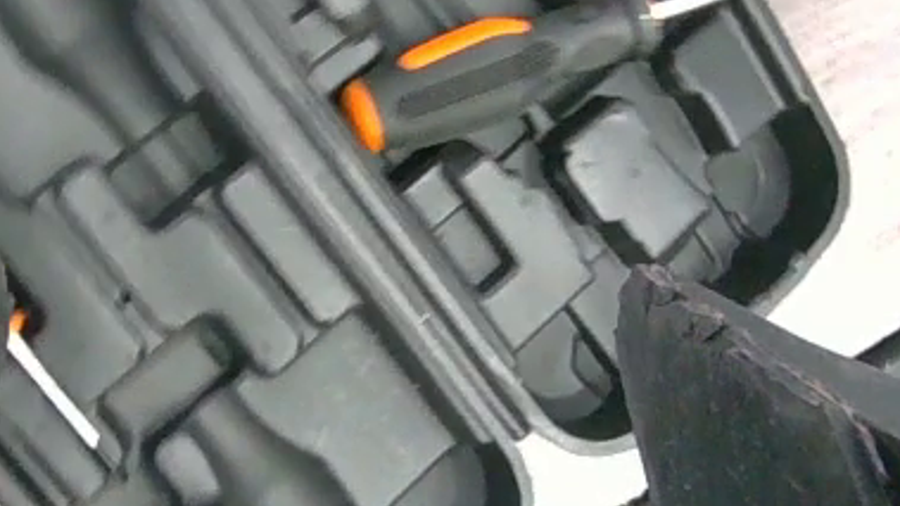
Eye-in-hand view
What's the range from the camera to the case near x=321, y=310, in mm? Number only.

289

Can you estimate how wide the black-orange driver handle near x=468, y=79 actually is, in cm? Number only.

3.1

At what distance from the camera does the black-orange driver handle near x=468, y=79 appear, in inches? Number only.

11.8

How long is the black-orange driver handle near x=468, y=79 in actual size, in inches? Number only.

3.8

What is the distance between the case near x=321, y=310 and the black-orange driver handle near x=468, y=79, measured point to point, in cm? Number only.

7.9

